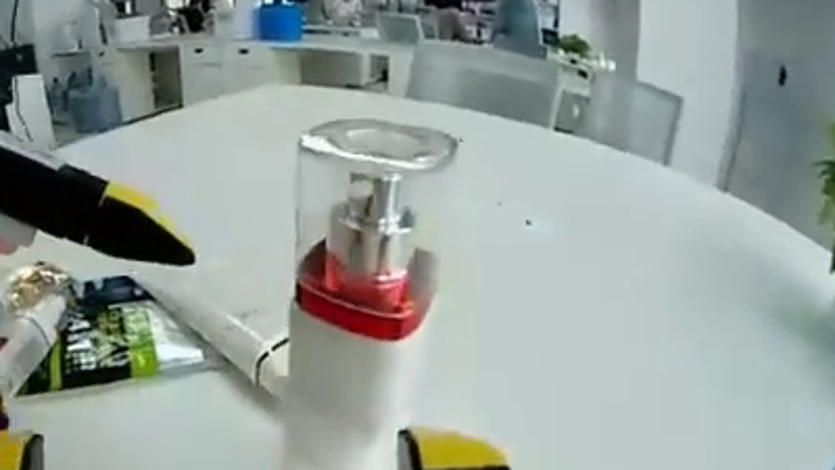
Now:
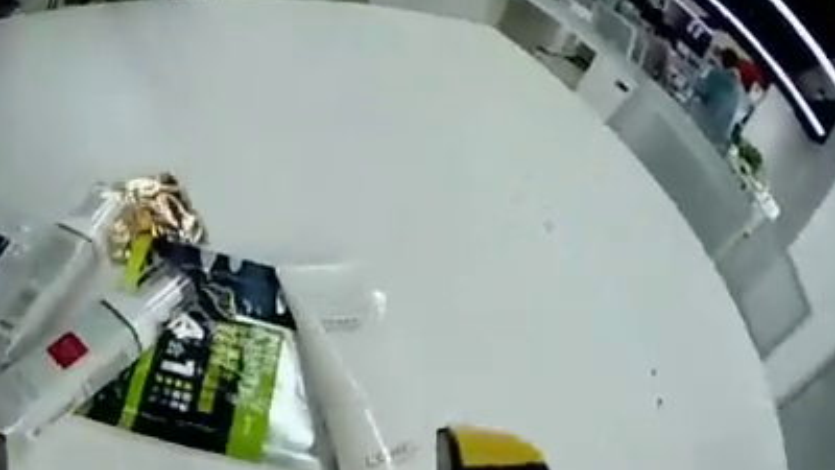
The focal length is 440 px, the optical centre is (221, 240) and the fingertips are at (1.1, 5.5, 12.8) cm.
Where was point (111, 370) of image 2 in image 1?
[32, 357]
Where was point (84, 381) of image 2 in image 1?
[12, 361]
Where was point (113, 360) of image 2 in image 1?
[29, 344]
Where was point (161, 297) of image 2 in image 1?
[51, 307]
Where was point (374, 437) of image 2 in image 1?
[256, 339]
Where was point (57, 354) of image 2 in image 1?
out of view
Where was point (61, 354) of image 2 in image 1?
out of view
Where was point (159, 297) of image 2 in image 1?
[50, 307]
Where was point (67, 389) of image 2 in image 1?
[1, 369]
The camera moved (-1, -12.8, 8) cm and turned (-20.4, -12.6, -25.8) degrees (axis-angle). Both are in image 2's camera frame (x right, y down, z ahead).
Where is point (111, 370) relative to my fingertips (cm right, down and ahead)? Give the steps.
Same point in image 1: (32, 357)
Lens distortion: noticeable, but triangulation still works here
With the camera's turn undone = (32, 357) rotated by (20.4, 12.6, 25.8) degrees = (141, 133)
Disparity in y = 133 − 370 = -237 px
Pixels from centre = 133 − 240 = -107 px
Depth = (focal length × move down − pixels from centre × move ahead) / disparity = (440 × (-12.8) − (-107) × 8) / (-237) = (-5632 − (-856)) / (-237) = -4776 / (-237) = 20.2 cm
Right of the camera ≈ -5.3 cm
Down from the camera ≈ 6.3 cm
From the fingertips = (right, down, depth) − fingertips = (-5.3, 6.3, 20.2) − (1.1, 5.5, 12.8) = (-6.4, 0.8, 7.4) cm
Would the fingertips close on that exact spot? no
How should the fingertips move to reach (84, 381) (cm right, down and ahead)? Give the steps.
Same point in image 1: (12, 361)
Lens distortion: noticeable, but triangulation still works here
With the camera's turn undone = (12, 361) rotated by (20.4, 12.6, 25.8) degrees = (124, 129)
Disparity in y = 129 − 381 = -252 px
Pixels from centre = 129 − 240 = -111 px
Depth = (focal length × move down − pixels from centre × move ahead) / disparity = (440 × (-12.8) − (-111) × 8) / (-252) = (-5632 − (-888)) / (-252) = -4744 / (-252) = 18.8 cm
Right of the camera ≈ -6.3 cm
Down from the camera ≈ 6.4 cm
From the fingertips = (right, down, depth) − fingertips = (-6.3, 6.4, 18.8) − (1.1, 5.5, 12.8) = (-7.4, 0.9, 6.0) cm
Would the fingertips close on that exact spot? no
